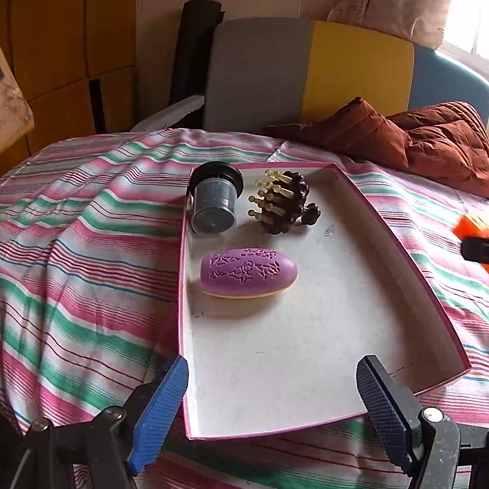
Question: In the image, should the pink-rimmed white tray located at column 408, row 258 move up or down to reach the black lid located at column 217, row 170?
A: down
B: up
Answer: B

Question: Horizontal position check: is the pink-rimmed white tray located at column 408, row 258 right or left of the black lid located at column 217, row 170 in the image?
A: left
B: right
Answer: B

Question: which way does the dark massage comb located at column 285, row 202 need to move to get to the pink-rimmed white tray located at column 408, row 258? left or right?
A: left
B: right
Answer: B

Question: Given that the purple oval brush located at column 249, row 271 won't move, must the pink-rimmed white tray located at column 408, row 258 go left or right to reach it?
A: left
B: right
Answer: A

